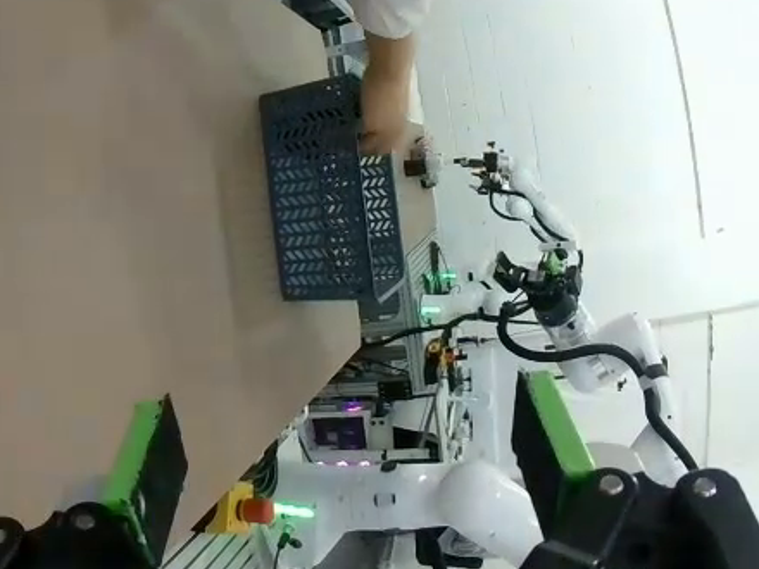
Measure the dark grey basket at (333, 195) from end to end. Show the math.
True size: about 27.1 cm
Edges: (319, 82), (345, 299)
Size in pixels = sqrt((345 - 319)^2 + (299 - 82)^2) = 219 px
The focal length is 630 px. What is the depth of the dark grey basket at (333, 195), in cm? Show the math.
Depth = focal length * true size / size in pixels = 630 * 27.1 / 219 = 78.0 cm
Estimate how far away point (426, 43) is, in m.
4.141
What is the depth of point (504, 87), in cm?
400.8
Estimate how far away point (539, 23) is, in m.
3.888
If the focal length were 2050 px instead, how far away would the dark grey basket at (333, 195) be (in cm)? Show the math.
Depth = focal length * true size / size in pixels = 2050 * 27.1 / 219 = 253.7 cm
